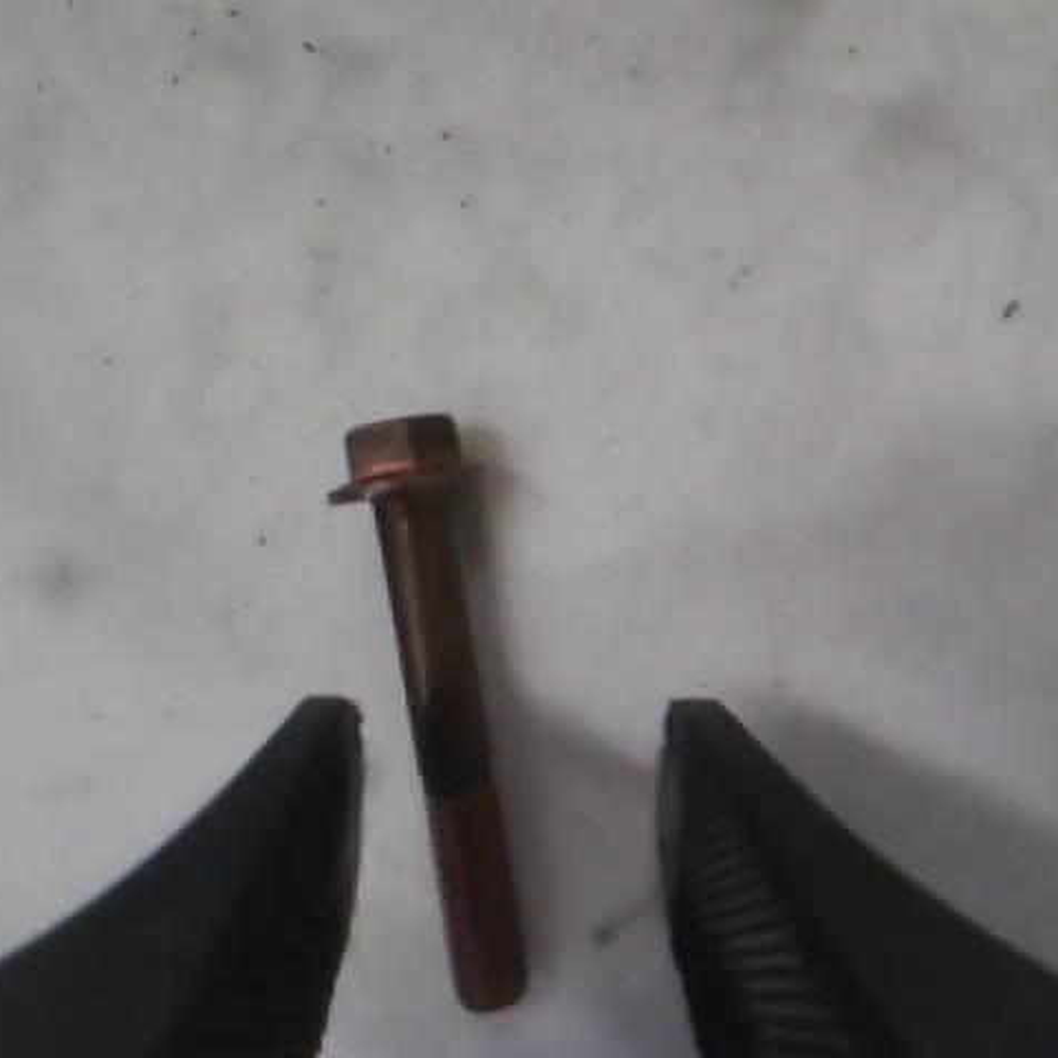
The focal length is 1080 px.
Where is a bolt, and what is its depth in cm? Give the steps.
Location: (408, 463)
Edges: (398, 420), (448, 948)
Size in the image = √((448 − 398)² + (948 − 420)²) = 530 px
Actual size ≈ 6.9 cm
Depth = focal length × actual size / size in the image = 1080 × 6.9 / 530 = 14.1 cm
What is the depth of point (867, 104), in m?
0.134
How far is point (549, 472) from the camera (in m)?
0.146
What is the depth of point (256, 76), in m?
0.164
